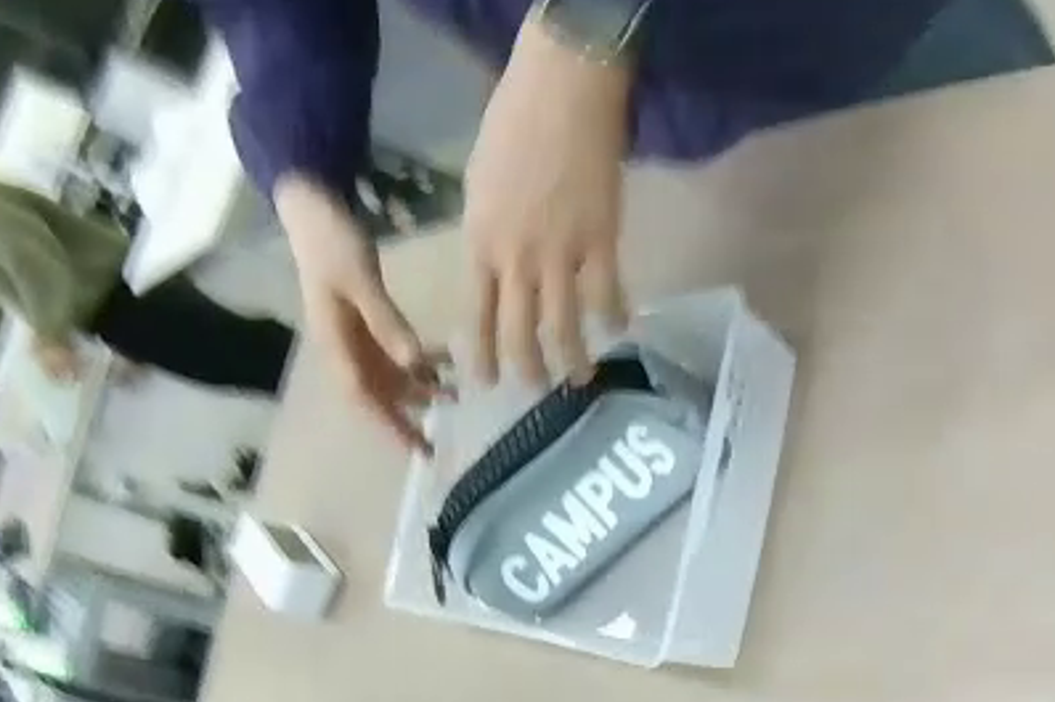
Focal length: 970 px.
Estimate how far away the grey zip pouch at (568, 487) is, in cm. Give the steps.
Physical size: about 9.7 cm
Edge pixels: (512, 424), (624, 551)
Apparent size = sqrt((624 - 512)^2 + (551 - 424)^2) = 169 px
Depth = focal length * physical size / apparent size = 970 * 9.7 / 169 = 55.7 cm
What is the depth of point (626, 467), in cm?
52.3
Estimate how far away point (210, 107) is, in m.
1.740
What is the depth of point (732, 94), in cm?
57.2
